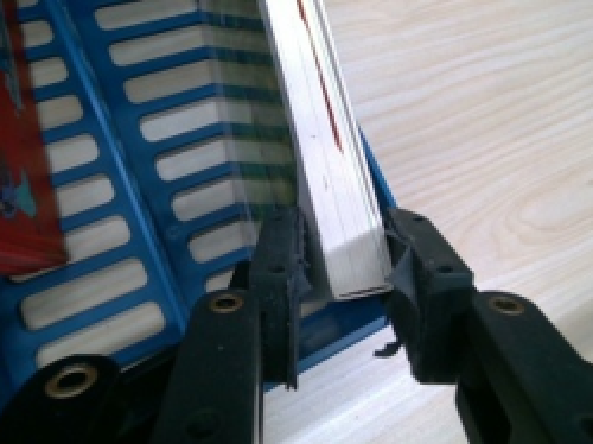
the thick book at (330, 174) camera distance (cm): 10.2
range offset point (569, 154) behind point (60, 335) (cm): 9.0
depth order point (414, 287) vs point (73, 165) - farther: point (73, 165)
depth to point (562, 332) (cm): 25.2
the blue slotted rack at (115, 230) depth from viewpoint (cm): 20.9
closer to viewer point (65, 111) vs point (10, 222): point (10, 222)
